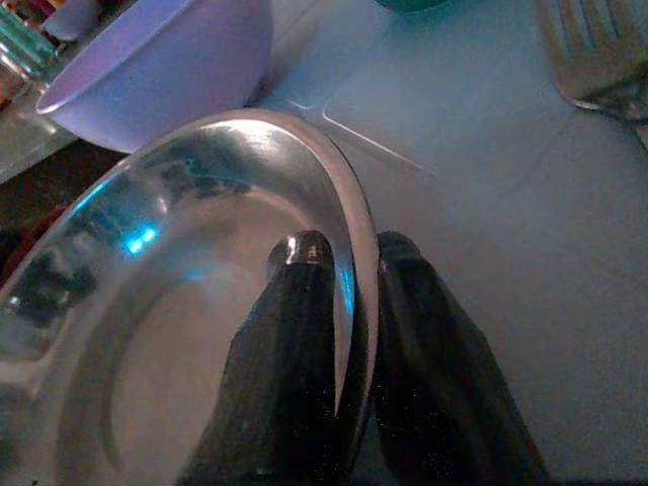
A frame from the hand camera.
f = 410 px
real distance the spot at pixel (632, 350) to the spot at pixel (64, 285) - 19.0 centimetres
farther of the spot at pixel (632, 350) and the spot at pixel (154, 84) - the spot at pixel (154, 84)
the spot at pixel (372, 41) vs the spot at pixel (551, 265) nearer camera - the spot at pixel (551, 265)
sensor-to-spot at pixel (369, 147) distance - 15.2 centimetres
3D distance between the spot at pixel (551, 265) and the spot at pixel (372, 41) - 15.5 centimetres
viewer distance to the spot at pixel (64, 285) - 17.0 centimetres
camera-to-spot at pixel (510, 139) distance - 12.2 centimetres
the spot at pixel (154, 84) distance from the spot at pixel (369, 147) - 9.2 centimetres
